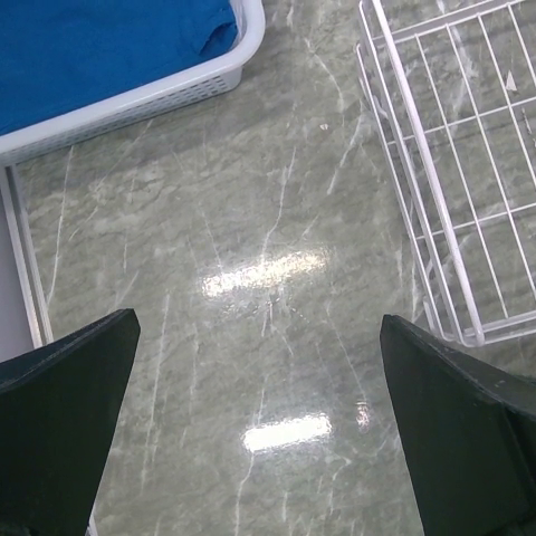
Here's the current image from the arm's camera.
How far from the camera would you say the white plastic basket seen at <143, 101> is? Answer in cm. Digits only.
34.0
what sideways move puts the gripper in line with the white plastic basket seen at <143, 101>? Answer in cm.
10.0 to the left
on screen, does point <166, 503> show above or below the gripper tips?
below
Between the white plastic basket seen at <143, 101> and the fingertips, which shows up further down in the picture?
the fingertips
